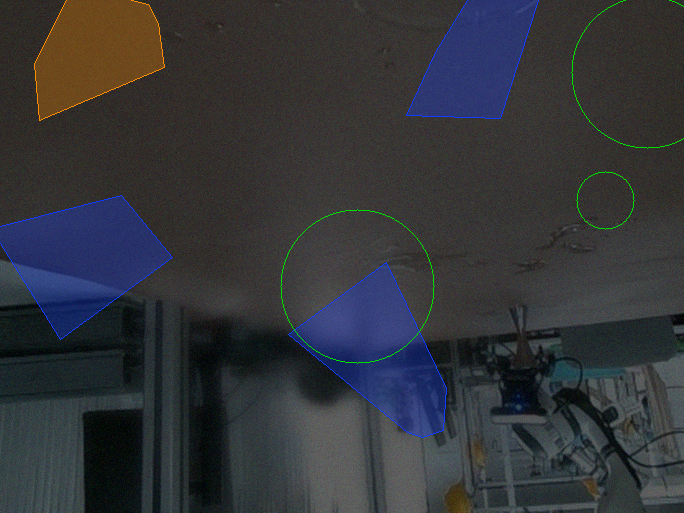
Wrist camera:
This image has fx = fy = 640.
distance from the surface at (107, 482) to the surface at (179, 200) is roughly 831 mm
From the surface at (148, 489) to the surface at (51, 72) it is 584 mm.
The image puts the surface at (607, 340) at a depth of 2551 mm.
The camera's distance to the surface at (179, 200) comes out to 459 mm.
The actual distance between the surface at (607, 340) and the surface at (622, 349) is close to 73 mm.
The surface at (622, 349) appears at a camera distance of 2551 mm.
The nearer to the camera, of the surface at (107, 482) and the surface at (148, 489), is the surface at (148, 489).
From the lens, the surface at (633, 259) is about 838 mm away.
